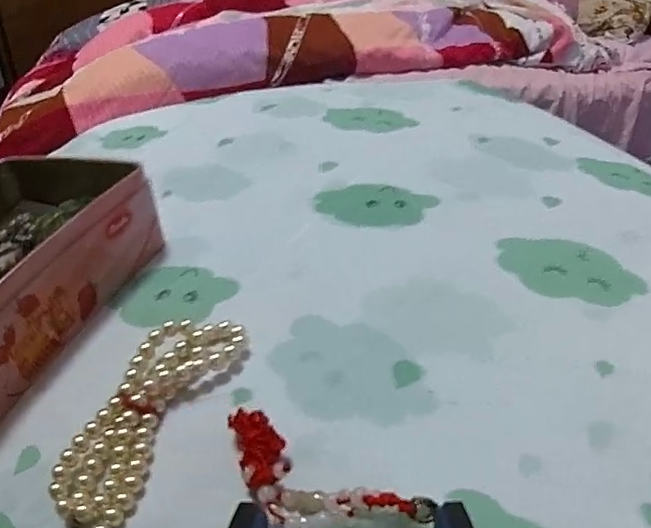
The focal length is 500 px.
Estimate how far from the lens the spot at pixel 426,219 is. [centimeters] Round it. Roughly 25 cm
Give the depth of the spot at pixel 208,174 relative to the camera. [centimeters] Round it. Roughly 32 cm
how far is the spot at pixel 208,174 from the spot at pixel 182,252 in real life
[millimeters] Roughly 84 mm
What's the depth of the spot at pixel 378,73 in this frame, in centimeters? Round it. Roughly 99 cm
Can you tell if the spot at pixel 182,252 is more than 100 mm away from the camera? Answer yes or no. Yes
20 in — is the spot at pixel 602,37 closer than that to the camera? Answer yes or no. No
